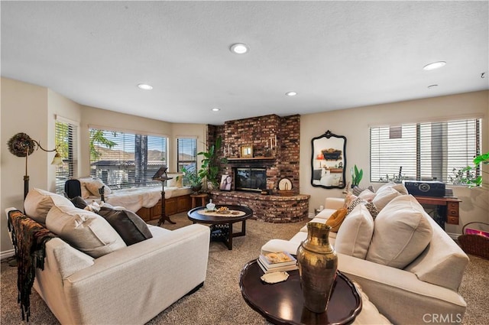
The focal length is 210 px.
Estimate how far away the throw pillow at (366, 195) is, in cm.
273.6
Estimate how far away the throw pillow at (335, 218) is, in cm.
211.7
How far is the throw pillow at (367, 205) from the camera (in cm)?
200.2
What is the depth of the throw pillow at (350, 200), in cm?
284.6
